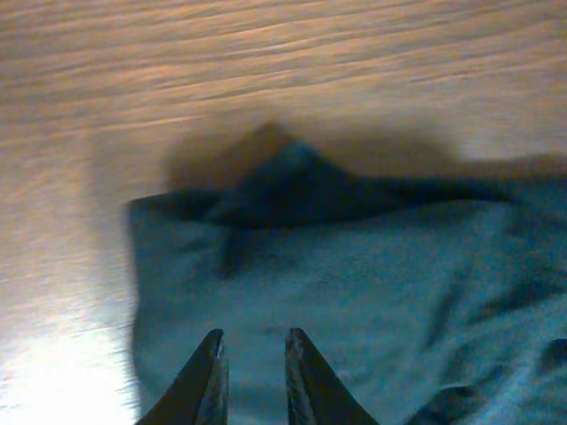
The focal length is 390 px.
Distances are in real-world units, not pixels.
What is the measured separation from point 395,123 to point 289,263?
0.083 metres

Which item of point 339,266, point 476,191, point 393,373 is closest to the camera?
point 339,266

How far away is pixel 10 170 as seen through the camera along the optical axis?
162mm

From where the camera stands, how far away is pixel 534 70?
0.557ft

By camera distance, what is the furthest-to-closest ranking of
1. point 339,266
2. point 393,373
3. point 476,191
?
point 476,191, point 393,373, point 339,266

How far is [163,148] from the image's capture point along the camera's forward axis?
165 mm

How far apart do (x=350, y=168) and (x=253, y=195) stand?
0.047 metres

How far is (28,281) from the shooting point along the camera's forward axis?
0.174 meters

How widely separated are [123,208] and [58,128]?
44 mm

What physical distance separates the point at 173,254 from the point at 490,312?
11.5 centimetres

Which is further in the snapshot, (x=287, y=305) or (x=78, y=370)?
(x=78, y=370)

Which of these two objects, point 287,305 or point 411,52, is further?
point 411,52

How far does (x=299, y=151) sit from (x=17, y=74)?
124 millimetres

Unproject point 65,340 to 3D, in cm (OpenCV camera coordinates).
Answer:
(-10.7, 6.3, 18.1)

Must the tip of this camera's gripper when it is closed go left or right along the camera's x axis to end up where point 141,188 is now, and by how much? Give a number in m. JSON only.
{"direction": "left", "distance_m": 0.057}

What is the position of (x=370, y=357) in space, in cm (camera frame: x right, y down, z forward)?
(3.3, 5.6, 15.0)

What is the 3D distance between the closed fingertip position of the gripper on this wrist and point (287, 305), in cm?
4.1

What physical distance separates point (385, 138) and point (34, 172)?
15.6cm

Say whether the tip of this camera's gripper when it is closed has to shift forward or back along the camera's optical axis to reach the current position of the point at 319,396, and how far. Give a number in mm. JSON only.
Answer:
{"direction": "back", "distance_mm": 34}

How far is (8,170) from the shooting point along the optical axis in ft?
0.532

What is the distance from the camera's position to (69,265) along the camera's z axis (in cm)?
17.3

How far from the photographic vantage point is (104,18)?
0.500 ft

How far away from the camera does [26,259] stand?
17.1cm

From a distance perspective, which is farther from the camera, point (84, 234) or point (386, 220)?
point (84, 234)

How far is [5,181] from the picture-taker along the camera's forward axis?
0.163 meters

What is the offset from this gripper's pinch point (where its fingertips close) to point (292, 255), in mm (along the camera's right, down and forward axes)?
(10, -19, 37)

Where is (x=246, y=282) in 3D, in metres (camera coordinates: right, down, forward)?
(-0.013, 0.024, 0.131)
